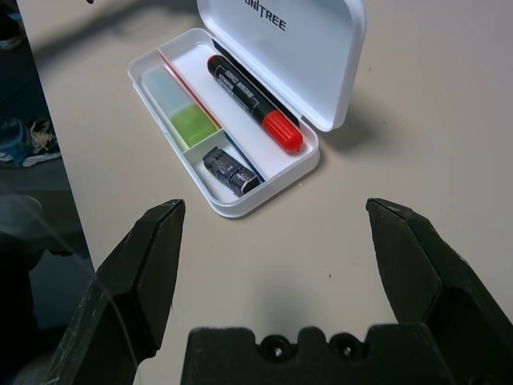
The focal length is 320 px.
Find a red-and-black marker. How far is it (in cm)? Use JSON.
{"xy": [241, 90], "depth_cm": 25.1}
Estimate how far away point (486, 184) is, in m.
0.187
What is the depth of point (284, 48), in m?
0.223
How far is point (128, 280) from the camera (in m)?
0.078
